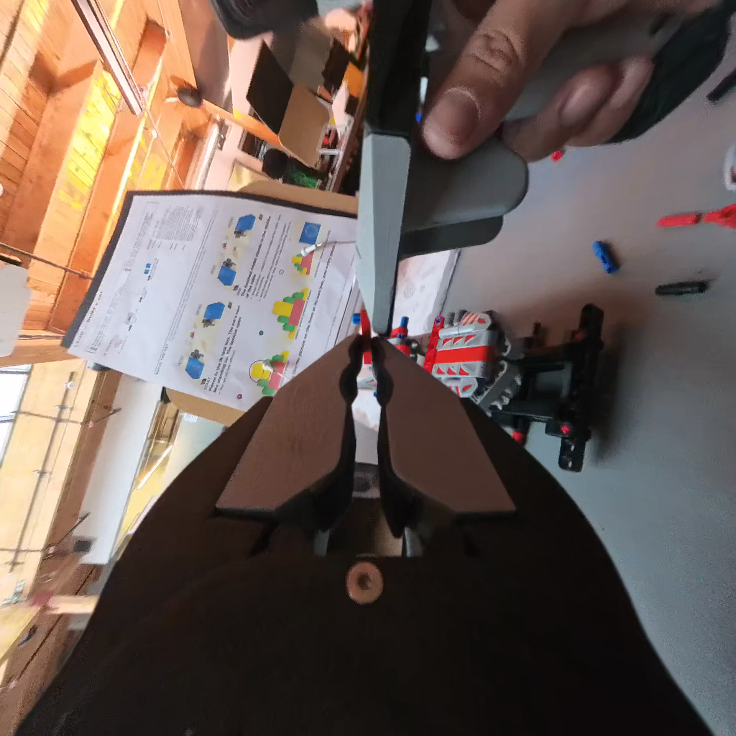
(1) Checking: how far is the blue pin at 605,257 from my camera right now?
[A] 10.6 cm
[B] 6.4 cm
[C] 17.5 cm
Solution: C
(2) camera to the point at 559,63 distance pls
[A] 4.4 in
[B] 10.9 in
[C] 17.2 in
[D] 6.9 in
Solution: A
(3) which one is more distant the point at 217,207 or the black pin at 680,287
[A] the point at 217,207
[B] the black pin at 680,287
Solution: A
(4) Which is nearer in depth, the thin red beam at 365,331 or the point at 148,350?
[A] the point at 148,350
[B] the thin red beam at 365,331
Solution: B
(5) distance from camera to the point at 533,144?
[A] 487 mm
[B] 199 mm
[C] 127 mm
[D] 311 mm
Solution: C
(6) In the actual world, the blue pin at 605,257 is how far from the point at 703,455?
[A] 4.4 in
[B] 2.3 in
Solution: A
